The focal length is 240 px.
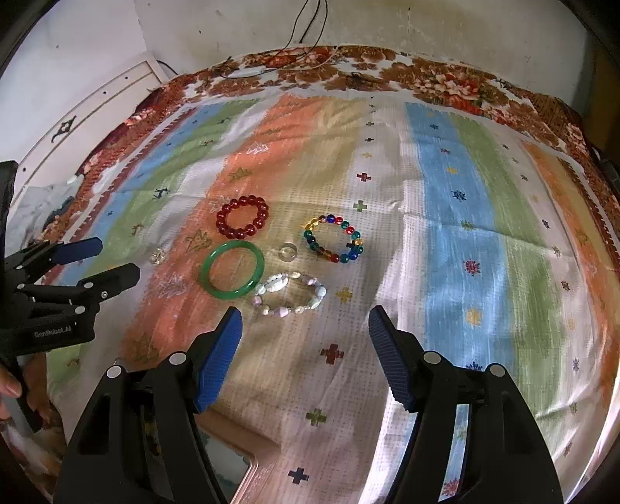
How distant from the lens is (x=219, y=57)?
0.755 metres

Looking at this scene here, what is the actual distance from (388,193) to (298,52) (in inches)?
32.22

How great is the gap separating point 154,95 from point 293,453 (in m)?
1.254

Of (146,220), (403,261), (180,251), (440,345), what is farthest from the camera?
(146,220)

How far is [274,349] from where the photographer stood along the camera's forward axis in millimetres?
201

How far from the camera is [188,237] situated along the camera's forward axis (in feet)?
0.944

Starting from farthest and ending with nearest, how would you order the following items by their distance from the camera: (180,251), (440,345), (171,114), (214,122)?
(171,114) → (214,122) → (180,251) → (440,345)

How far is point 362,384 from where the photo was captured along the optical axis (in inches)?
6.82

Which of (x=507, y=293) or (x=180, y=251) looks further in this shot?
(x=180, y=251)

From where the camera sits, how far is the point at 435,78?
52.9 cm

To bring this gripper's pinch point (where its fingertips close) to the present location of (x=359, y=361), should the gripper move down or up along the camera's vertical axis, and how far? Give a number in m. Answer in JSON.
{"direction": "down", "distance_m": 0.055}

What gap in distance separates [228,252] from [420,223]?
22.9cm

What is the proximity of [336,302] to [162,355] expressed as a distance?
192 mm

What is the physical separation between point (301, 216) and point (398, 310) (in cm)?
15.6

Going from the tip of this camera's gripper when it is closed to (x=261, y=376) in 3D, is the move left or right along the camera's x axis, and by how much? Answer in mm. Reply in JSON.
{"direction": "left", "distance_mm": 43}

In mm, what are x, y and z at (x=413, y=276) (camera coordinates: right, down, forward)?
(107, 23, 227)

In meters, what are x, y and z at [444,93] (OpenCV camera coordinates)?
(0.398, -0.472, 0.497)

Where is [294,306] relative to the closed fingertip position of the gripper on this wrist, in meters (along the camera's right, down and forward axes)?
(-0.015, 0.013, 0.092)

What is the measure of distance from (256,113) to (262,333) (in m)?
0.484

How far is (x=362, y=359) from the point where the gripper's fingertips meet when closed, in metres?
0.091

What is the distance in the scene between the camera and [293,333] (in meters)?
0.209

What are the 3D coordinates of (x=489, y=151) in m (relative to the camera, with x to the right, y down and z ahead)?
(0.369, -0.209, 0.350)

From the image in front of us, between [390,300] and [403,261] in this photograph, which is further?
[403,261]

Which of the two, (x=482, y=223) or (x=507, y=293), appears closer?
(x=507, y=293)

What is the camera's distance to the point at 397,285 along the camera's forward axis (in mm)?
223

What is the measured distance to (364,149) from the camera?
1.158 ft

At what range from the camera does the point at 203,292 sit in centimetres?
24.0
